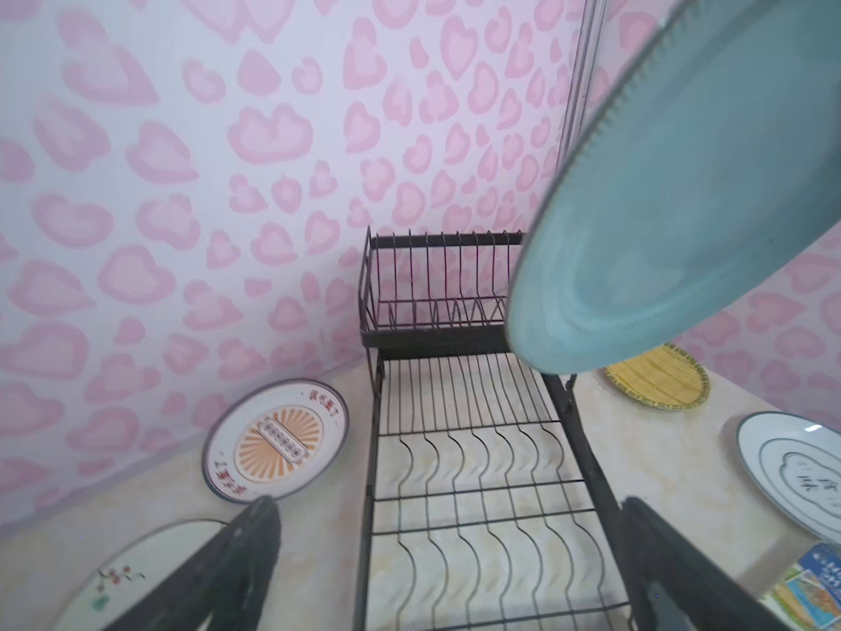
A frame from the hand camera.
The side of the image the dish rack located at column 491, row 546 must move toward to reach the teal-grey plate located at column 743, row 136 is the right.
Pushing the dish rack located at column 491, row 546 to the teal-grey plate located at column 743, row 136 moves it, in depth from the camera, closer
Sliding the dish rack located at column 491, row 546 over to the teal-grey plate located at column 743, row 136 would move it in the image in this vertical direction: up.
